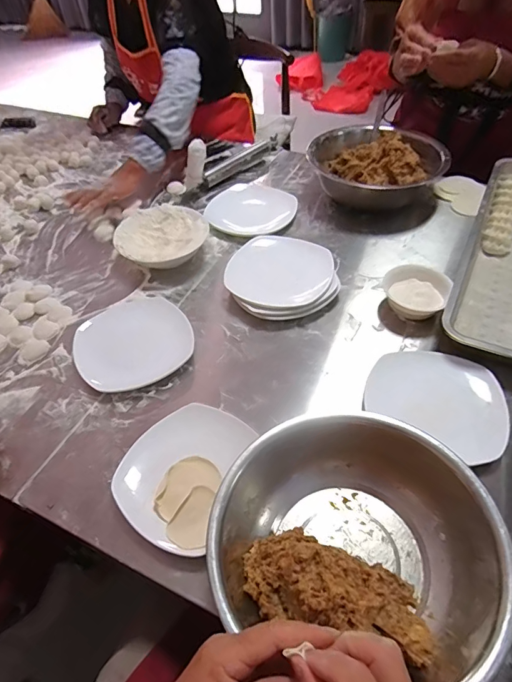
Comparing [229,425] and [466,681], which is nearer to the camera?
[466,681]

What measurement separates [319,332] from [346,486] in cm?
25.8

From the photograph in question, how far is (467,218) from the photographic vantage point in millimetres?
852

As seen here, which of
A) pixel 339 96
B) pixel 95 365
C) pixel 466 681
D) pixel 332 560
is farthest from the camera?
pixel 339 96

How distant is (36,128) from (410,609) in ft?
4.658

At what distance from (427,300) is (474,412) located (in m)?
0.198

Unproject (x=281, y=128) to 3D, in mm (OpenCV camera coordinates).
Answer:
(80, -668, 1393)

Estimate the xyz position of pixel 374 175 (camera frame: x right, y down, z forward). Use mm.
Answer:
(249, -343, 911)

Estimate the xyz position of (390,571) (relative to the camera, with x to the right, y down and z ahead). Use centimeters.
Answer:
(14.4, 24.9, 42.6)

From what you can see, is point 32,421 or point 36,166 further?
point 36,166

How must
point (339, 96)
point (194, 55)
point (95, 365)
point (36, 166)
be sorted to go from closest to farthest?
point (95, 365), point (194, 55), point (36, 166), point (339, 96)

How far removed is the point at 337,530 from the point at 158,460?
0.768 ft

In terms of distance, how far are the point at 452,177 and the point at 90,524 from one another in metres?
0.962

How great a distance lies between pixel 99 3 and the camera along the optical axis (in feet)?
3.613

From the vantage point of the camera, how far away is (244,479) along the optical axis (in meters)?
0.450

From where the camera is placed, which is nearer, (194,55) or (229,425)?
(229,425)

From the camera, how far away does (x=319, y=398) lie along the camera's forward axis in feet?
1.900

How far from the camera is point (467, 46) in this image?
0.831 m

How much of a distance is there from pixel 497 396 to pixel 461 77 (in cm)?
66.6

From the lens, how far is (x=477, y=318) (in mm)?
664

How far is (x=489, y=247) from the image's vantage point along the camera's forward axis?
758 millimetres

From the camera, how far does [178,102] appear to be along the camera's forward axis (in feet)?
2.992

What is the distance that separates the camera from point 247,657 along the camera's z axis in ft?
0.822
